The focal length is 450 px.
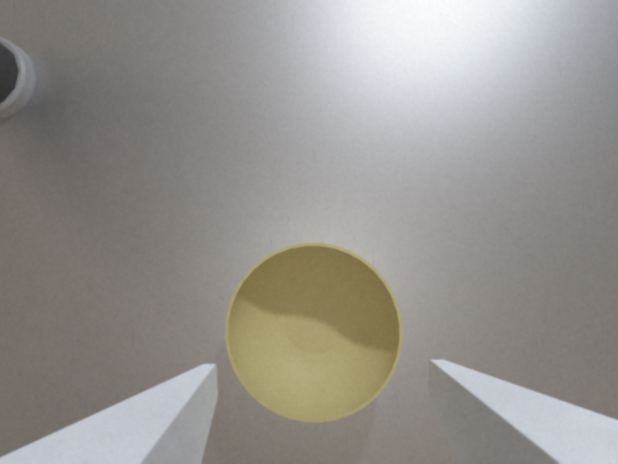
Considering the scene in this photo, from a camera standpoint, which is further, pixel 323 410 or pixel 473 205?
pixel 473 205

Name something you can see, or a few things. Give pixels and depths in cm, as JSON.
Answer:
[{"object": "bowl", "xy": [314, 332], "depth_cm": 48.2}]

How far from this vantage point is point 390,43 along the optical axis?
49.8 centimetres

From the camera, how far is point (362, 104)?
0.496m

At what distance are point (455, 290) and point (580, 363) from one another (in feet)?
0.478

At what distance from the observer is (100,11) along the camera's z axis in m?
0.518

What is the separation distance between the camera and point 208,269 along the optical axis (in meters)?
0.496

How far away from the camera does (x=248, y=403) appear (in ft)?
1.594

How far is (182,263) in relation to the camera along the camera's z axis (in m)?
0.498

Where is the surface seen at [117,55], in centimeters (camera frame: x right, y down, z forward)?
(-21.9, -20.1, 51.4)

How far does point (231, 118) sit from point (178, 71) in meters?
0.082

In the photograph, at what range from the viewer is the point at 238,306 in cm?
44.6

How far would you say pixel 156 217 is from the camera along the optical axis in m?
0.502

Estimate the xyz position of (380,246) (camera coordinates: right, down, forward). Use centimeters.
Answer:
(7.7, 1.6, 48.7)

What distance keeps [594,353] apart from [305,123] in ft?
1.264

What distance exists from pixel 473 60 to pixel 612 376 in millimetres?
359
